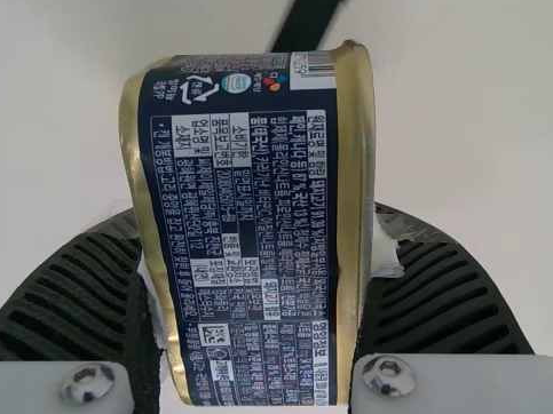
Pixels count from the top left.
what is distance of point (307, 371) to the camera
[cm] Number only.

10

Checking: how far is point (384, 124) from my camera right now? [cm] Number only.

20

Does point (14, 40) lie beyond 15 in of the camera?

No

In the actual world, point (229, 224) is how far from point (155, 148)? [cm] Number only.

2

